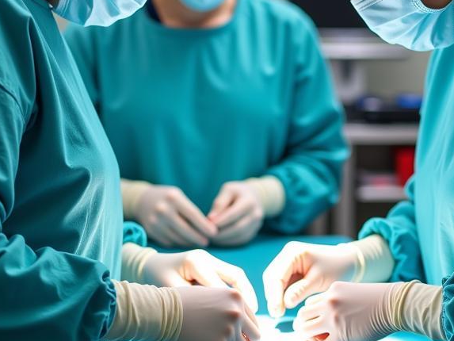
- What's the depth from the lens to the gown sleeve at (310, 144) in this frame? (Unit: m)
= 2.035
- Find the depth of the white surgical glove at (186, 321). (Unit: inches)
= 51.3
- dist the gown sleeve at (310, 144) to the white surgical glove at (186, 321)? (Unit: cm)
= 76.0
